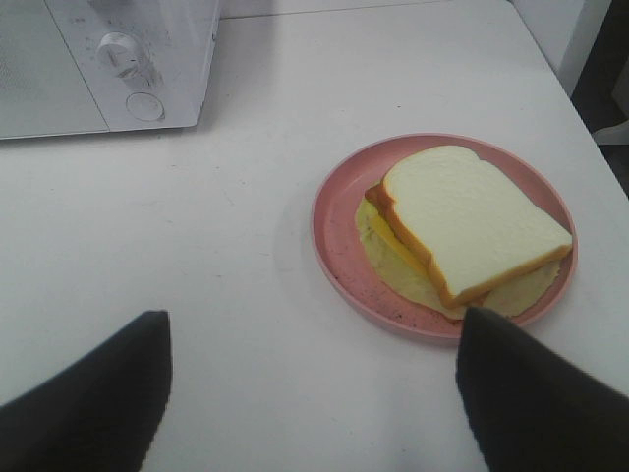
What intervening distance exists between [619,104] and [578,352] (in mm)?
1392

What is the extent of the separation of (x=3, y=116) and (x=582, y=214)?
22.12 inches

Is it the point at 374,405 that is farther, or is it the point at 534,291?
the point at 534,291

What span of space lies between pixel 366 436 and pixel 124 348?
272mm

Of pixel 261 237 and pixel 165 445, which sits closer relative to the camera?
pixel 165 445

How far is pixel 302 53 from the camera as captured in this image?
619 millimetres

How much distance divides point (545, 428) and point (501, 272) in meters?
0.296

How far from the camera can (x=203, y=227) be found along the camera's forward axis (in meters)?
0.452

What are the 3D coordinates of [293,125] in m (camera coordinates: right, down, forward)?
(-0.023, -0.100, 0.534)

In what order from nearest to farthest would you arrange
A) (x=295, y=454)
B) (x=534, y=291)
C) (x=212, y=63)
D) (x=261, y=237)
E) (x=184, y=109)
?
1. (x=295, y=454)
2. (x=534, y=291)
3. (x=261, y=237)
4. (x=184, y=109)
5. (x=212, y=63)

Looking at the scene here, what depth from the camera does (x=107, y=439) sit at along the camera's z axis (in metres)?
0.086

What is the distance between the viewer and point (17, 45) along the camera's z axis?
1.446 feet

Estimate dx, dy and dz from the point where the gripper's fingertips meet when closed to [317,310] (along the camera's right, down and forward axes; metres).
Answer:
(0.003, 0.042, 0.269)

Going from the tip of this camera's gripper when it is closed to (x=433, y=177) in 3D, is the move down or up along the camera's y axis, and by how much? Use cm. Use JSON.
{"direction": "up", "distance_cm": 6.6}

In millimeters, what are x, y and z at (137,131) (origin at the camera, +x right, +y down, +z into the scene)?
(-195, -95, 544)

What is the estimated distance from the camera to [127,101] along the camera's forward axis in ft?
1.606

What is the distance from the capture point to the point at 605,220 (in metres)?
0.430

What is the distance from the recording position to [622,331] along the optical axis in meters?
0.365

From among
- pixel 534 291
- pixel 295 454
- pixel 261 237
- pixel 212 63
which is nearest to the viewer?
pixel 295 454

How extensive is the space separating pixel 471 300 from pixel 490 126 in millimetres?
225

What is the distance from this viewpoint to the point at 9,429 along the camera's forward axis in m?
0.069

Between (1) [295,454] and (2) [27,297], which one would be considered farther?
(2) [27,297]

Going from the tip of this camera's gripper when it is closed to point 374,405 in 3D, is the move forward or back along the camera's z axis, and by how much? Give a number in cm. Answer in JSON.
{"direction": "forward", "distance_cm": 22.0}

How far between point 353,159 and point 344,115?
0.099 m

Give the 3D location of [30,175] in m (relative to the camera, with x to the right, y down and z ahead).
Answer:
(-0.292, -0.043, 0.511)

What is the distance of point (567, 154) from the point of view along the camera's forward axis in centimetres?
48.3

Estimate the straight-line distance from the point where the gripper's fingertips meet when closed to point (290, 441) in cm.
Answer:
24.1
